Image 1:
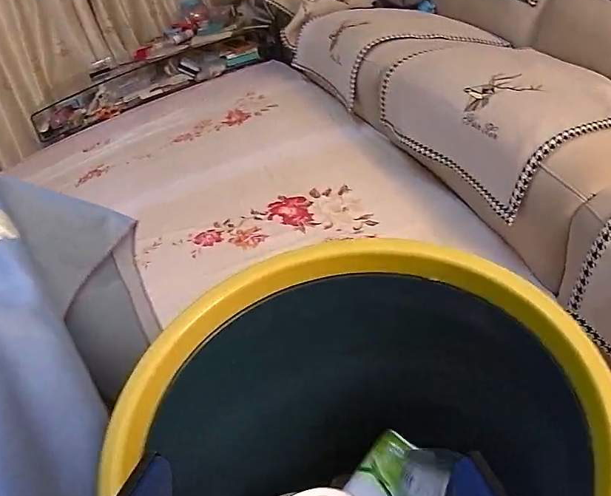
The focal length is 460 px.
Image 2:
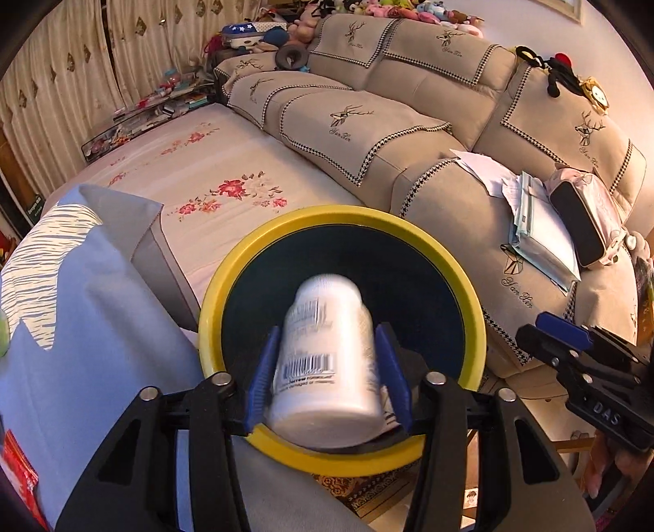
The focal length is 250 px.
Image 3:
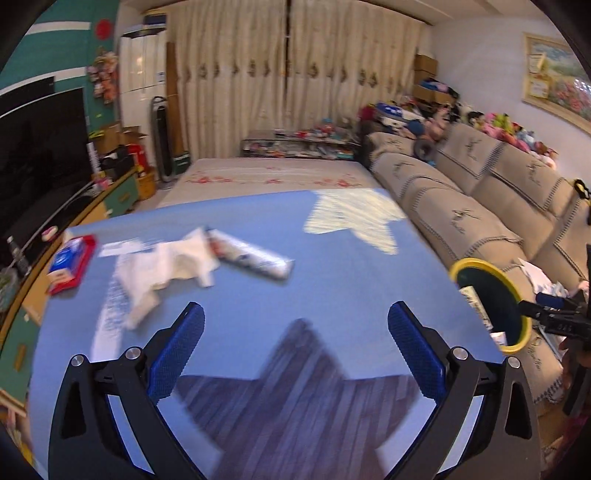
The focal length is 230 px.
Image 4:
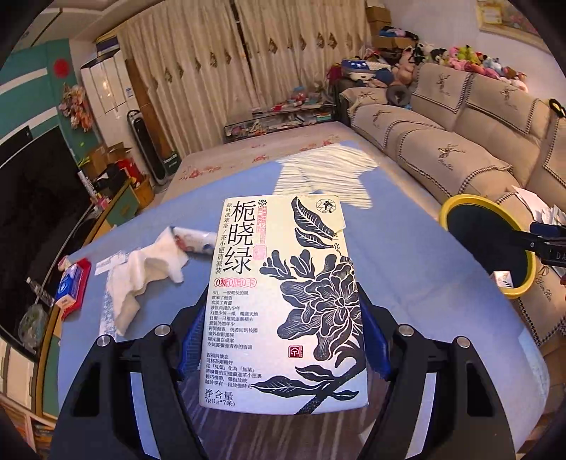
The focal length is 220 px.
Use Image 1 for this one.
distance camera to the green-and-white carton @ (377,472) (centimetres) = 28
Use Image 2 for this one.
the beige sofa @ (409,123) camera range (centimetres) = 81
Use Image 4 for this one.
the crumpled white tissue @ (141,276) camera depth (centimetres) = 21
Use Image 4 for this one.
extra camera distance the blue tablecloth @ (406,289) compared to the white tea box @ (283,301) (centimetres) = 9
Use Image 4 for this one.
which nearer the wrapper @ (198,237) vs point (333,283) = point (333,283)
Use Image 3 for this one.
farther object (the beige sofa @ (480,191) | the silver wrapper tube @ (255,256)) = beige sofa
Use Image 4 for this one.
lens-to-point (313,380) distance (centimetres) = 7
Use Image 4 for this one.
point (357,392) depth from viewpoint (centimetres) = 6
